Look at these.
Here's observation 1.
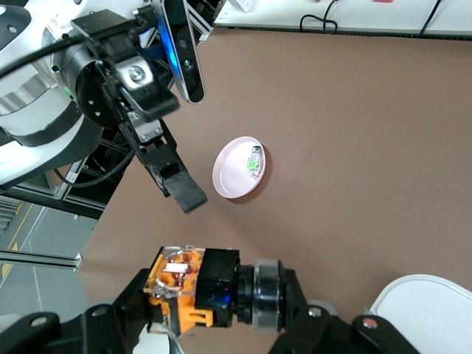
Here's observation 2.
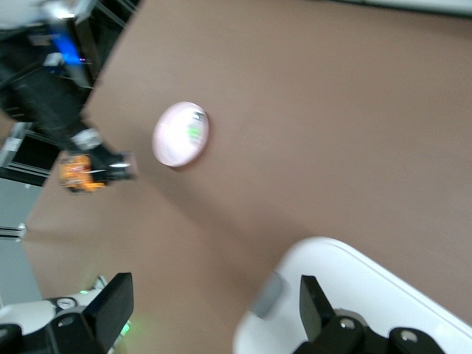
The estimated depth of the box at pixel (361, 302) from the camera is 13.2in.
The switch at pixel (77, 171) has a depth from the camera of 18.3in.
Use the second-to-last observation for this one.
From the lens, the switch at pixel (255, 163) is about 30.1in away.
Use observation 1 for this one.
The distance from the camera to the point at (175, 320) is 5.1in.
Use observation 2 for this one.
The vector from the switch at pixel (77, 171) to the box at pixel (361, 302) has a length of 18.0in.
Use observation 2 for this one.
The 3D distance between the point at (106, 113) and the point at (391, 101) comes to 37.2in.
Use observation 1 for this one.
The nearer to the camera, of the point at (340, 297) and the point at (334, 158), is the point at (340, 297).
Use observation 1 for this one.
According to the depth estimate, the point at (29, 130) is 11.8in from the camera.
